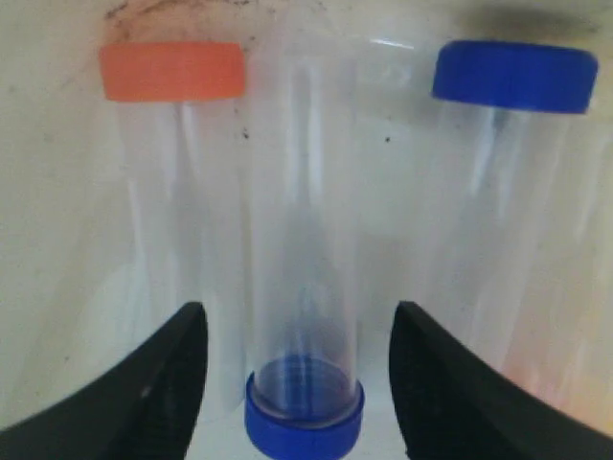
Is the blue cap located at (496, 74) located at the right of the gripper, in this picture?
Yes

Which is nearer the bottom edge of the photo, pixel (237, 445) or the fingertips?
Pixel (237, 445)

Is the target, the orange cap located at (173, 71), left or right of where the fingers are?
Left

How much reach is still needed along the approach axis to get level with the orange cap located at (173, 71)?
Roughly 14 mm

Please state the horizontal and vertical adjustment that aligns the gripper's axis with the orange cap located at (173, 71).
30 mm to the left / 64 mm up

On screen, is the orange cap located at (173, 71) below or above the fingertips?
Above

